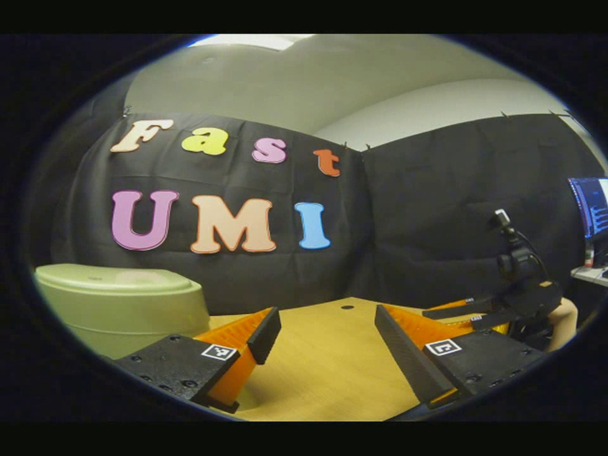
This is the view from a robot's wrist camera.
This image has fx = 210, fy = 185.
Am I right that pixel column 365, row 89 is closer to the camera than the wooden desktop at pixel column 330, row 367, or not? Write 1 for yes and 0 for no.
0
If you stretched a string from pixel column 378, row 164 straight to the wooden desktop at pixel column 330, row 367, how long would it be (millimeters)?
about 1180 mm
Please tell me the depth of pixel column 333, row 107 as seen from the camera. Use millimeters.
about 1834 mm
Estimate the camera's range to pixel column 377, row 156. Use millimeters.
about 1121 mm
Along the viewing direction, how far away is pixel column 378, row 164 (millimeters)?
about 1103 mm
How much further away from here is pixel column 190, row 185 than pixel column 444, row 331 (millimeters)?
about 713 mm
